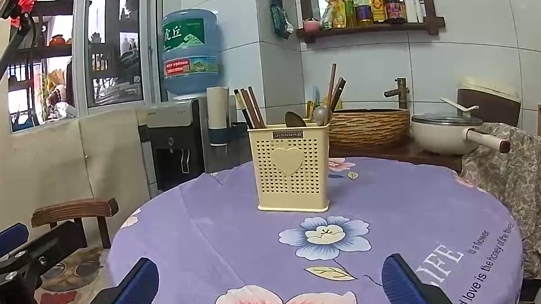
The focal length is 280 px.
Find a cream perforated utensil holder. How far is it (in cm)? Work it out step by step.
Location: (290, 157)
Edges: (254, 168), (327, 168)
Size in pixels = 327 - 254 = 73 px
True size ≈ 13.4 cm
Depth = focal length * true size / size in pixels = 280 * 13.4 / 73 = 51.4 cm
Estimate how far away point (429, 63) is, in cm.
111.4
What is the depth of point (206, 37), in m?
1.082
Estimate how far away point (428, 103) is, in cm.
117.2
